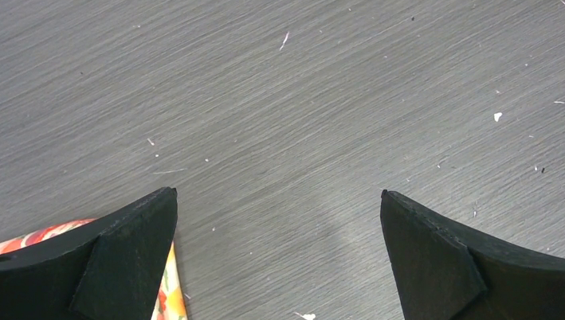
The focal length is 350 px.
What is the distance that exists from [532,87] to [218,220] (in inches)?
13.98

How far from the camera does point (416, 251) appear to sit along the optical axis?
0.110 meters

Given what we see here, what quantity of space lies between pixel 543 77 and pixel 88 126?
49.6cm

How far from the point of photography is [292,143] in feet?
1.190

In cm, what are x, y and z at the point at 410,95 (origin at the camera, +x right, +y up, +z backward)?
(13.6, 6.8, -36.3)

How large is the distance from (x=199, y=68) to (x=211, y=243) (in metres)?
0.194

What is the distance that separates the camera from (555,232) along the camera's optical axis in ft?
1.072

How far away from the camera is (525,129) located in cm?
34.7

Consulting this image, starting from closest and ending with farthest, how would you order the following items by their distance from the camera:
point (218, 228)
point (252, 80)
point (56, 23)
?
point (218, 228) → point (252, 80) → point (56, 23)

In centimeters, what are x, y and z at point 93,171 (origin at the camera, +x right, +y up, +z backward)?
(-20.6, -1.3, -37.4)

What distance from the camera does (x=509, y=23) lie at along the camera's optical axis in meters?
0.370

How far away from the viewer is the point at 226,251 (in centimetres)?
34.7

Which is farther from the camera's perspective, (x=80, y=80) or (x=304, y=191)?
(x=80, y=80)

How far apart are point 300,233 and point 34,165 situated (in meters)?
0.304

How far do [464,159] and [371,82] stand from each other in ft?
0.406

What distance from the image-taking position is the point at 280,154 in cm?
36.2

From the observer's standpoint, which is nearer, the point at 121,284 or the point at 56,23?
the point at 121,284

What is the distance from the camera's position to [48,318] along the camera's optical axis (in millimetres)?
68

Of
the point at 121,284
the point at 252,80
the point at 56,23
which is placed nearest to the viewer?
the point at 121,284

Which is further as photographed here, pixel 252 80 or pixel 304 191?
pixel 252 80

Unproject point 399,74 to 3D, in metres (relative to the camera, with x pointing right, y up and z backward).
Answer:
(0.126, 0.092, -0.368)

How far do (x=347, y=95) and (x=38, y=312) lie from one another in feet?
1.111
